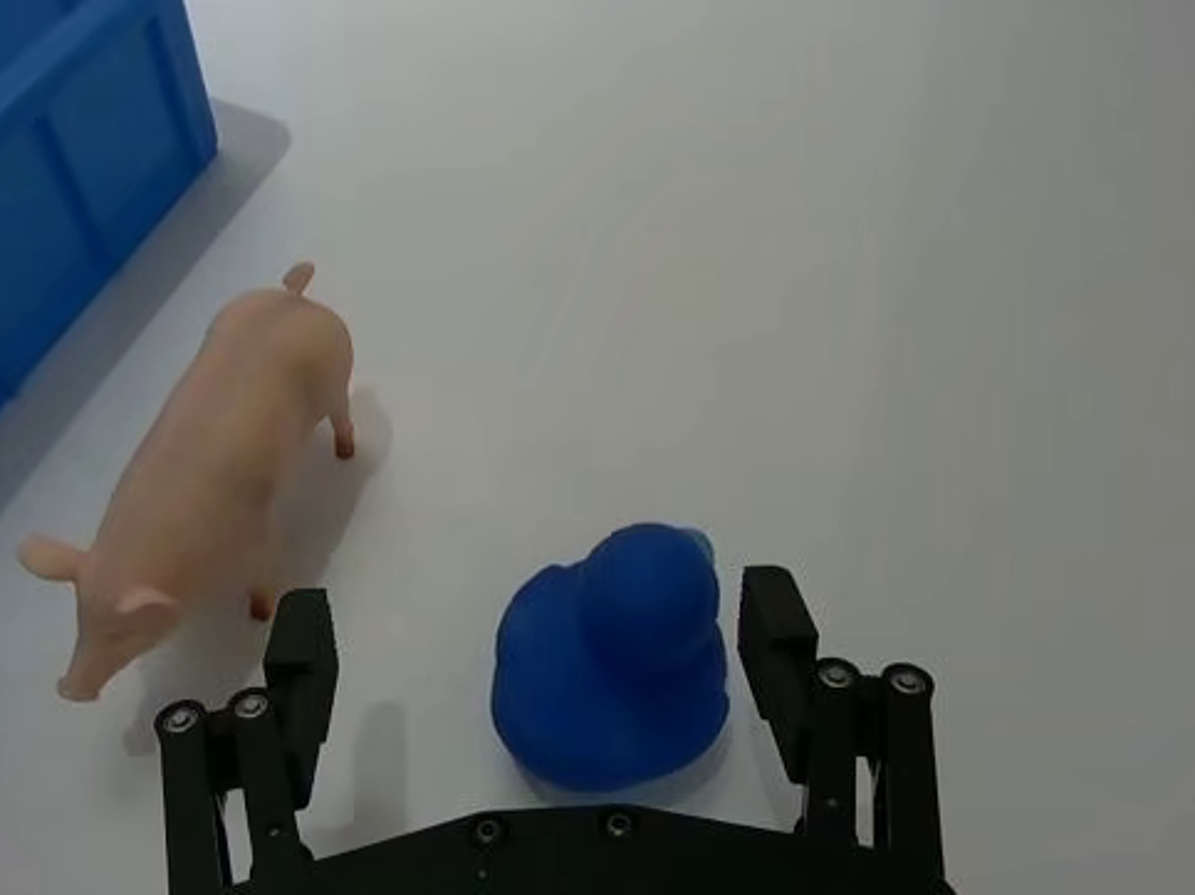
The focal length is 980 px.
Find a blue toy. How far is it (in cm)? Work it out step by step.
Pixel: (607, 695)
Edge pixels: (495, 673), (724, 647)
Size in pixels = √((724 − 495)² + (673 − 647)²) = 230 px
True size ≈ 4.3 cm
Depth = focal length × true size ÷ size in pixels = 980 × 4.3 ÷ 230 = 18.3 cm
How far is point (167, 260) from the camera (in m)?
0.280
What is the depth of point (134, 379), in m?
0.254
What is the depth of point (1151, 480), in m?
0.235
